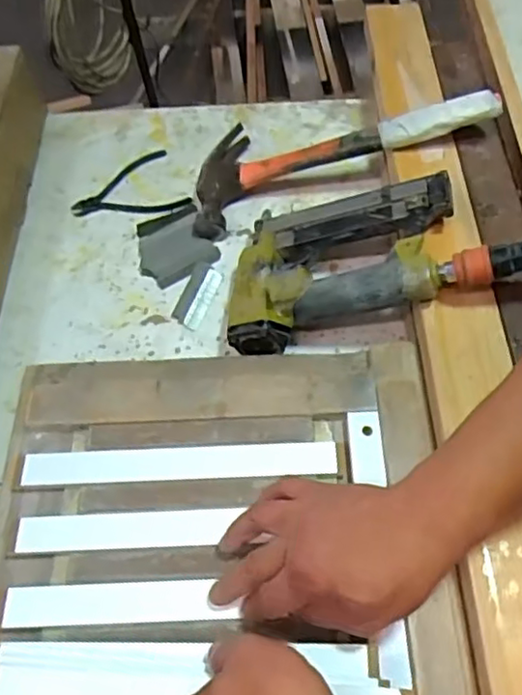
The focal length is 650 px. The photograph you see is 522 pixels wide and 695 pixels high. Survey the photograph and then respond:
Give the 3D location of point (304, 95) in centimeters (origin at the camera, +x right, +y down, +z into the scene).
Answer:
(11.9, -68.1, 170.7)

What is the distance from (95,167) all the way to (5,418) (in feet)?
0.924

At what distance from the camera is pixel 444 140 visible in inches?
22.76

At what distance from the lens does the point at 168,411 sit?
50.6 centimetres

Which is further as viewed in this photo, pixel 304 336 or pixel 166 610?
pixel 304 336

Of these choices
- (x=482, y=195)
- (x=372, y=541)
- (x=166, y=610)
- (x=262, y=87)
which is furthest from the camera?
(x=262, y=87)

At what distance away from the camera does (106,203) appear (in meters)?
0.652

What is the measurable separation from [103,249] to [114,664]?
36.5cm

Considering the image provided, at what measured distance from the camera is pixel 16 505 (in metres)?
0.488

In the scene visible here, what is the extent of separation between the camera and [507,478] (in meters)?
0.353

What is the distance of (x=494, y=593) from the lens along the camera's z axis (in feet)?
1.308

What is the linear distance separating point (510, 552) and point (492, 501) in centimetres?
8.2

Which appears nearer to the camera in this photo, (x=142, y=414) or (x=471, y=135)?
(x=142, y=414)

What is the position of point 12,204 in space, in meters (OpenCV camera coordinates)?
(-0.238, -0.137, 0.618)

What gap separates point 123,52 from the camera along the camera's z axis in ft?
3.335

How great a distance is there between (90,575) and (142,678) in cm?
8.6

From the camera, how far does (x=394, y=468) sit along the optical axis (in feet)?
1.552

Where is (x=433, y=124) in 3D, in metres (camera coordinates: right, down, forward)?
(0.153, -0.199, 0.562)

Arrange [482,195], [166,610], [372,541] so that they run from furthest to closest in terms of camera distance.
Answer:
[482,195] → [166,610] → [372,541]

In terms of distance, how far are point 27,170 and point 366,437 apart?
0.445 m

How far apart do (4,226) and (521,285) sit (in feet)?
1.495

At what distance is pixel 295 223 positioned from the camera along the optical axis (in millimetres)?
572
